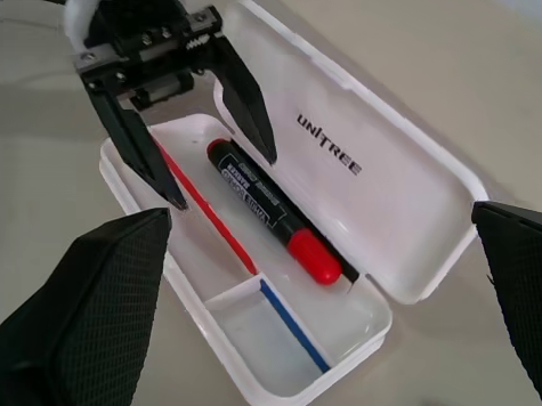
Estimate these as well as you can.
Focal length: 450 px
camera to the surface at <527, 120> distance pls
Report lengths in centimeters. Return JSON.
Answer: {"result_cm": 42.2}
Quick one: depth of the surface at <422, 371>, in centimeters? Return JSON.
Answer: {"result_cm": 23.6}
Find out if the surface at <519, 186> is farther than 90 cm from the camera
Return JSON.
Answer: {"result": false}
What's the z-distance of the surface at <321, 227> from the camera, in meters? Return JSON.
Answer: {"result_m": 0.270}
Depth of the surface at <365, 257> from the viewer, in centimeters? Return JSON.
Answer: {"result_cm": 25.3}
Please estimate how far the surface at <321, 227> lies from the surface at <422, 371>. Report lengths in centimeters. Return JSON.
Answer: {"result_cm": 9.5}
